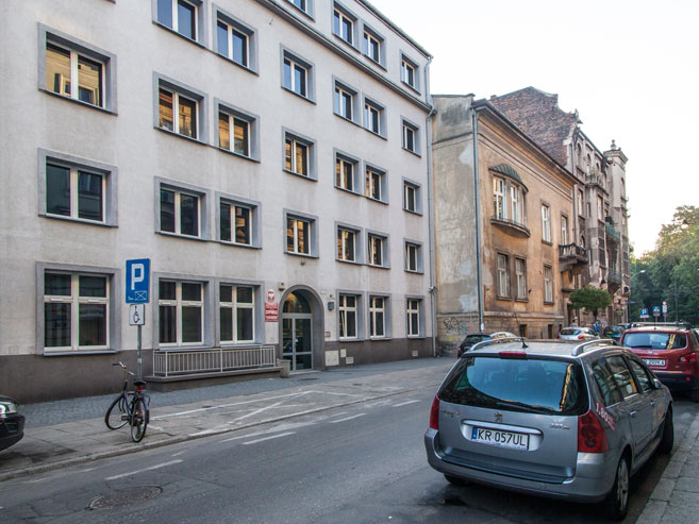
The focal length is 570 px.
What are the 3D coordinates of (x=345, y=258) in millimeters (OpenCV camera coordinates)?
(-139, -144, 23227)

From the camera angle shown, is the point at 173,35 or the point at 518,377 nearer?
the point at 518,377

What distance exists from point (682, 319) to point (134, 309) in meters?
76.4

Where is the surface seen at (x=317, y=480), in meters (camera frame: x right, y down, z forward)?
(-0.34, 2.38, 6.33)

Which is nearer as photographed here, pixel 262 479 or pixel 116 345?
pixel 262 479

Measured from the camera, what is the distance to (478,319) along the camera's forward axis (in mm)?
27392

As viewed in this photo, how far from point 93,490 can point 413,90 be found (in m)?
25.4

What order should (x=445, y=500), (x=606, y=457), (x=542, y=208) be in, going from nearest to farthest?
(x=606, y=457), (x=445, y=500), (x=542, y=208)

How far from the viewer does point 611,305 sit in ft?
166

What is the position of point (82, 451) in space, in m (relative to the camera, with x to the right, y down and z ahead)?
(-3.84, 2.73, 8.68)

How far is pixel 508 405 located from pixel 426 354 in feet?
73.4

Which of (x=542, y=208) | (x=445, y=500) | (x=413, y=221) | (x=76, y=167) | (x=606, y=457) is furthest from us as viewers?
(x=542, y=208)

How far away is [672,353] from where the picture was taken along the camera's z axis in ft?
37.4

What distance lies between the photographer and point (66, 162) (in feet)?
47.5

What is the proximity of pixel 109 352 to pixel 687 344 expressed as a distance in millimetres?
13393

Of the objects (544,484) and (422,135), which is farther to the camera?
(422,135)

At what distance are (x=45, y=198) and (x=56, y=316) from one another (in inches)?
110

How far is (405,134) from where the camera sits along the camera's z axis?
28.1 meters

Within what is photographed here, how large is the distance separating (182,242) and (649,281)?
7559 centimetres

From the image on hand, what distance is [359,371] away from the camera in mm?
20594

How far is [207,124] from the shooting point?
58.7 ft

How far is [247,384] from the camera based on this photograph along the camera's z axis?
16.7 meters

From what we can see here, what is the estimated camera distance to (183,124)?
17657 mm
